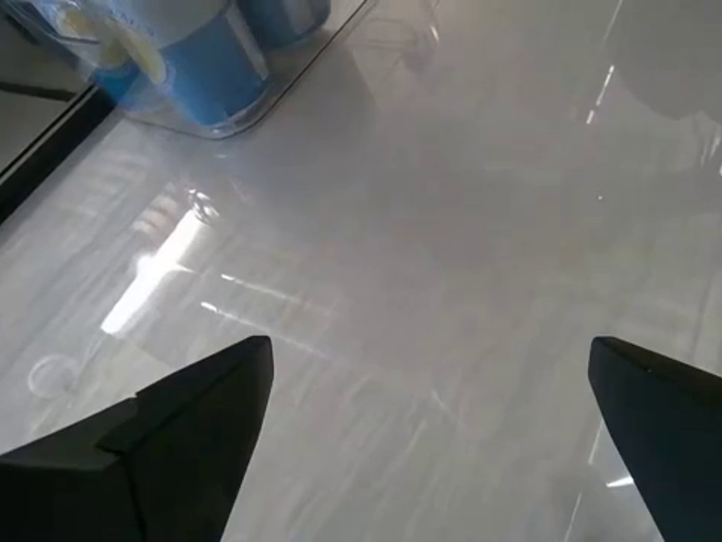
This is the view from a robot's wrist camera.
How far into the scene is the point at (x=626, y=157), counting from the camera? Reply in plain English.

It's about 20.4 cm away.

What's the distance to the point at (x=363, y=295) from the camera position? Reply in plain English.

Approximately 21.1 cm.

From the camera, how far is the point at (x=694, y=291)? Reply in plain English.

Depth: 16.3 cm.

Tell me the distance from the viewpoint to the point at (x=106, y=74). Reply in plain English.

That's 32.3 cm.

